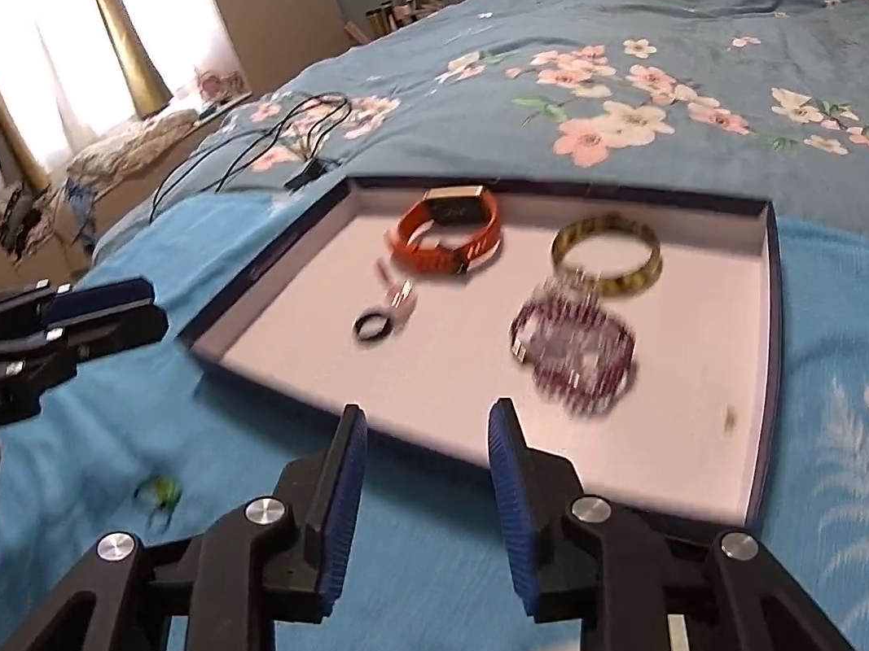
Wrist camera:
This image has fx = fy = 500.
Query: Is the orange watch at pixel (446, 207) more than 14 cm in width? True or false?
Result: False
